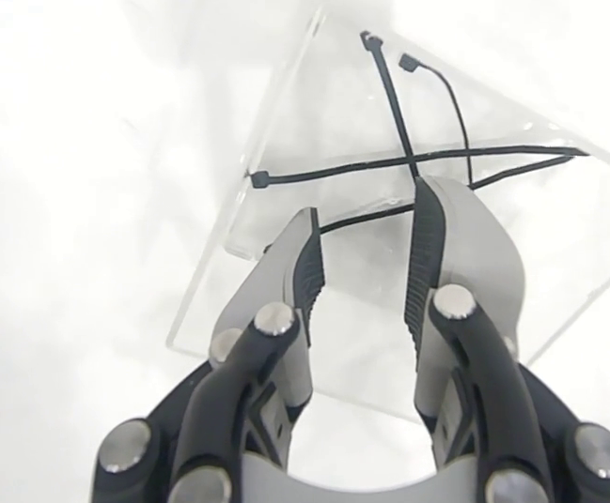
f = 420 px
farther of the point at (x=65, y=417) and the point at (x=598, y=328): The point at (x=65, y=417).
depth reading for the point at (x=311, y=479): 232mm.
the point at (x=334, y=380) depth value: 187mm.
